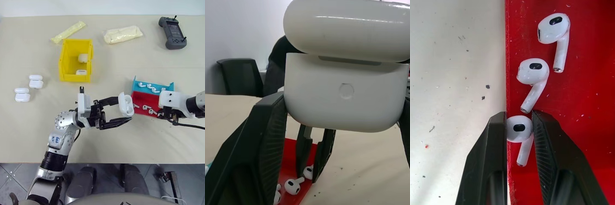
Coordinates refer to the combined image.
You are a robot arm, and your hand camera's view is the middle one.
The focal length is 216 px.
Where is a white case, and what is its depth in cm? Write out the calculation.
Pixel: (350, 71)
Opposite edges: (284, 88), (404, 100)
Span in the image = sqrt((404 - 284)^2 + (100 - 88)^2) = 121 px
Real span: about 5.0 cm
Depth = focal length * real span / span in the image = 216 * 5.0 / 121 = 8.9 cm
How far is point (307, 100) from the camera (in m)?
0.087
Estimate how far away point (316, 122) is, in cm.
8.9
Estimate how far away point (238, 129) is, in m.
0.068
